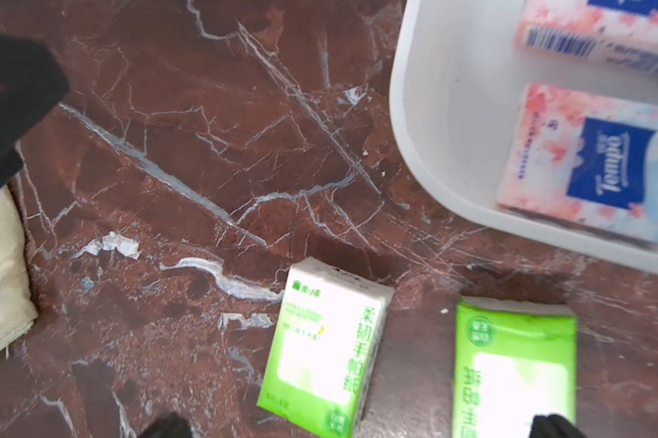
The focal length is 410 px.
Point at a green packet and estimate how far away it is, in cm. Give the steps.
Pixel: (515, 338)
Opposite edges: (454, 394), (574, 399)
Apparent size = √((574 − 454)² + (399 − 394)²) = 120 px
Real size ≈ 5.0 cm
Distance = focal length × real size ÷ apparent size = 410 × 5.0 ÷ 120 = 17.1 cm
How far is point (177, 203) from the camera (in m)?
0.266
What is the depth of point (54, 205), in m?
0.294
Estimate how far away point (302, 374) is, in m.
0.204
